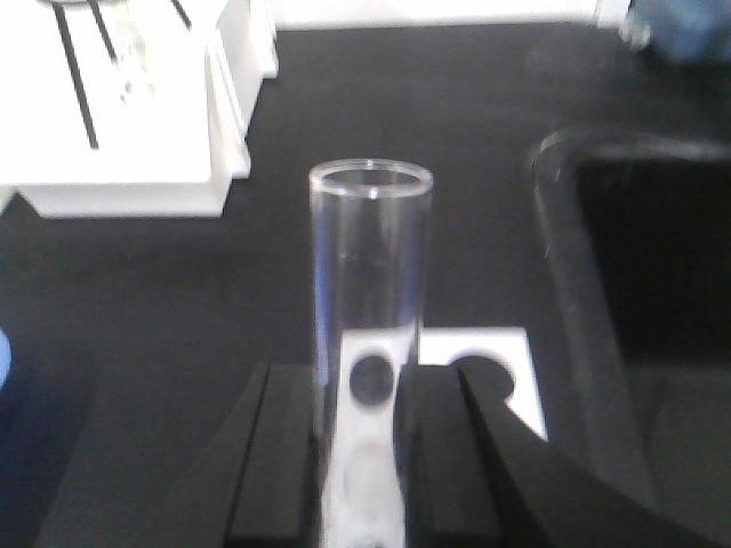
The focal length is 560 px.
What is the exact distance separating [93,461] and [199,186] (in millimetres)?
169

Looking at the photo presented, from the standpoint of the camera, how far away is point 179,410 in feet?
0.968

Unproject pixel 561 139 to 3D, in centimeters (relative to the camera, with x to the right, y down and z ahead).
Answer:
(14.3, -8.7, 41.7)

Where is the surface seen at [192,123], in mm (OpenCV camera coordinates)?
(-100, -78, 328)

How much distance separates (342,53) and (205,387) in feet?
1.113

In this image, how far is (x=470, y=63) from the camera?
0.492 m

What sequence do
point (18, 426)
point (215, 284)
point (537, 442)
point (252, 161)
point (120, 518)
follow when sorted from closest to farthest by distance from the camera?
1. point (537, 442)
2. point (120, 518)
3. point (18, 426)
4. point (215, 284)
5. point (252, 161)

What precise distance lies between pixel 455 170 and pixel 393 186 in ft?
1.051

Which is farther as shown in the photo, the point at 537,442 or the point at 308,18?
the point at 308,18

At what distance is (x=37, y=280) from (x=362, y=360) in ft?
1.098

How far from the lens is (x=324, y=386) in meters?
0.097

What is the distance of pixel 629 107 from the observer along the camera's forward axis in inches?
17.20

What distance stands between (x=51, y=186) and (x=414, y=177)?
34.6 centimetres

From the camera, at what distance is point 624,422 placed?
0.277 metres

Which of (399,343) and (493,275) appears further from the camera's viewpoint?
(493,275)

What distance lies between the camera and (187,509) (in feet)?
0.234

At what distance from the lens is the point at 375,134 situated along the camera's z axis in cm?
43.5

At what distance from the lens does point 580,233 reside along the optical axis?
14.08 inches

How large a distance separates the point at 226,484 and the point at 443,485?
0.098ft

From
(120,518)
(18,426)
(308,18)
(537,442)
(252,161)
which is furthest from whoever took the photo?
(308,18)

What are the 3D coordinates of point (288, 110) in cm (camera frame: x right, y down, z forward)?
(-6.3, -12.1, 46.1)

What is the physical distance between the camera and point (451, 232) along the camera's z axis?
1.198ft

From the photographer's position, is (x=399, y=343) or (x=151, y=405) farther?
(x=151, y=405)
